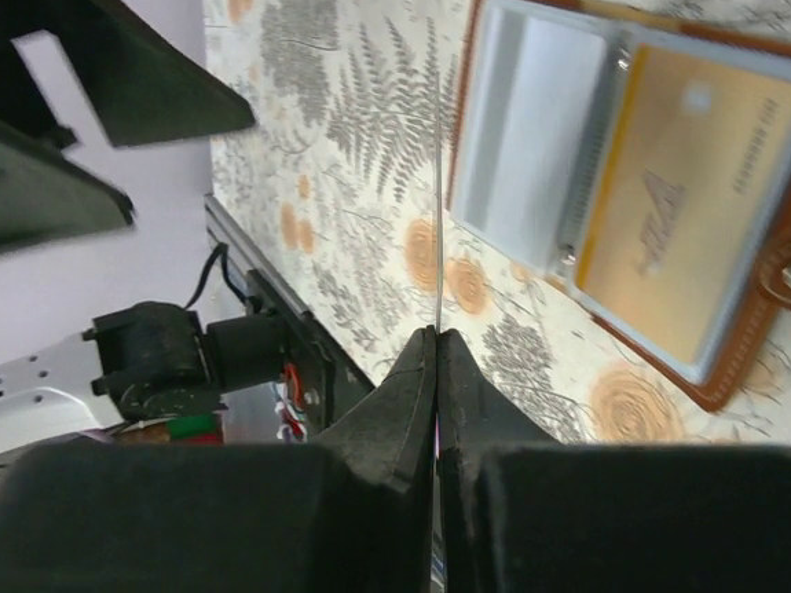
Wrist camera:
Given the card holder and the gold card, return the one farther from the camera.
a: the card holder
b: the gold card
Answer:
a
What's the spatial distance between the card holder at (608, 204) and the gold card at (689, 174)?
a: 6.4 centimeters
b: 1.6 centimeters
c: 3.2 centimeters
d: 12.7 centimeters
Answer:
c
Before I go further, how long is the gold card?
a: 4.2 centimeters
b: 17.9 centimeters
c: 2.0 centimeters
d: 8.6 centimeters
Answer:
d
